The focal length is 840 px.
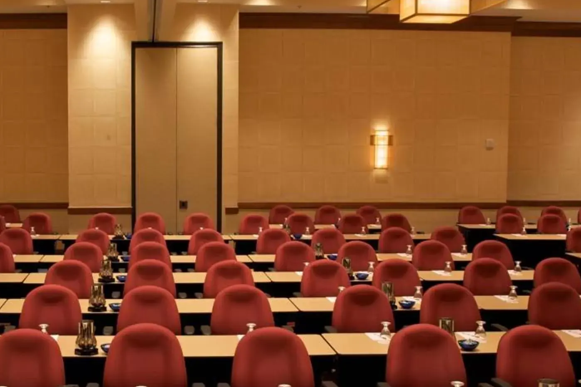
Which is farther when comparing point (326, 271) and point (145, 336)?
point (326, 271)

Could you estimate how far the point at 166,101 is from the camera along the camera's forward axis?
14.3 metres

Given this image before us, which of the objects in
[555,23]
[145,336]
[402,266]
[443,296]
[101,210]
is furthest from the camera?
[555,23]

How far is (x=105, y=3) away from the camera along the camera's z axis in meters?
13.9

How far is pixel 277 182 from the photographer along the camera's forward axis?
16092 millimetres

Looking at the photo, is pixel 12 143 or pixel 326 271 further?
pixel 12 143

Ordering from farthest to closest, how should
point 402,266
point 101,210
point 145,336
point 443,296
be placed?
1. point 101,210
2. point 402,266
3. point 443,296
4. point 145,336

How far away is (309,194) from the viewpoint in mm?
16256

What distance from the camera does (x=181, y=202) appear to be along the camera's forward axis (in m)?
14.6

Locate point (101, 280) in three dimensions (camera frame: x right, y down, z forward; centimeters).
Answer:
(-195, 90, 852)

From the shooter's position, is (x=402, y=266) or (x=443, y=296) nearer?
(x=443, y=296)

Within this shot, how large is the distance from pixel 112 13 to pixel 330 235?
18.4 ft

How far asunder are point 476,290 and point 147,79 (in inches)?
291

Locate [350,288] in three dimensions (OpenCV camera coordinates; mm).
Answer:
(484, 790, 7111)

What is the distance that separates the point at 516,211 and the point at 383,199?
8.19 feet

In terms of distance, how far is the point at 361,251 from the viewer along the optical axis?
10449mm

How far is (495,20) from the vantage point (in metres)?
16.8

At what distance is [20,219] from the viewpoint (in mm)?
14666

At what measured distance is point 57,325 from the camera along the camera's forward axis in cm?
656

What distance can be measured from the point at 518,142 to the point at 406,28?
3339mm

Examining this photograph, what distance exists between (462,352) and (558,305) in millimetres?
1672

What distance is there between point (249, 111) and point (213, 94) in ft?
5.02

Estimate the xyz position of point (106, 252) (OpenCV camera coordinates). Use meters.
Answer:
(-2.32, 0.75, 10.44)
